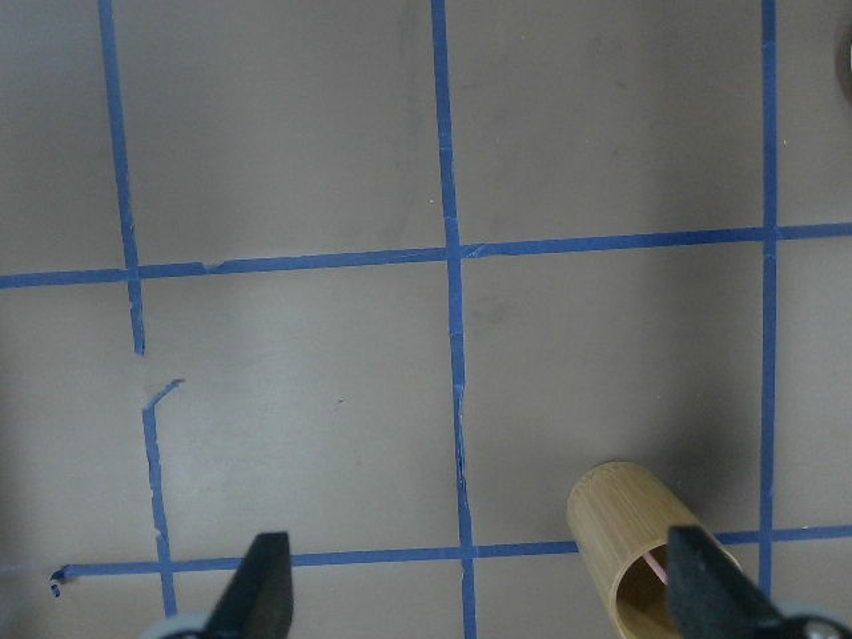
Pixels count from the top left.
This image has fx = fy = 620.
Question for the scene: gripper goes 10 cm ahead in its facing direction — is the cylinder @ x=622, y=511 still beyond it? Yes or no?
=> Yes
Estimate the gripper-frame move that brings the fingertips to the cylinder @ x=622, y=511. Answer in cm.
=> Right 11.6 cm, down 9.2 cm and forward 24.1 cm
